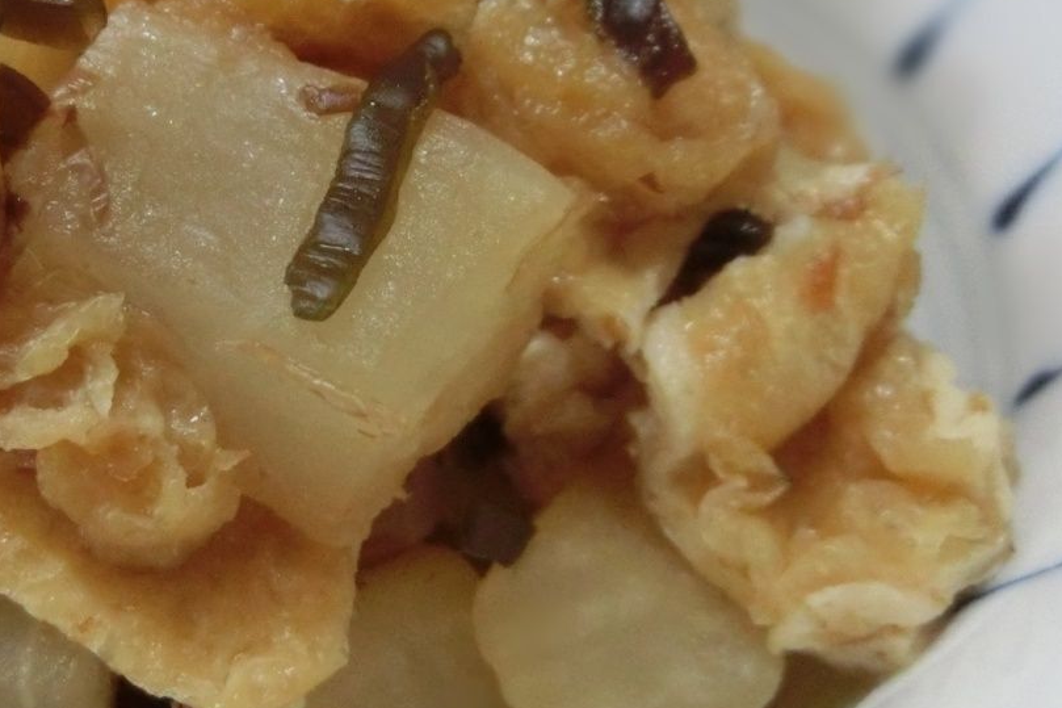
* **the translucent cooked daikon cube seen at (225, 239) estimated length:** 0.04 m.
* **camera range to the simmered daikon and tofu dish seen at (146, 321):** 0.18 m.
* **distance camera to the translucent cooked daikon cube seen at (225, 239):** 0.17 m.
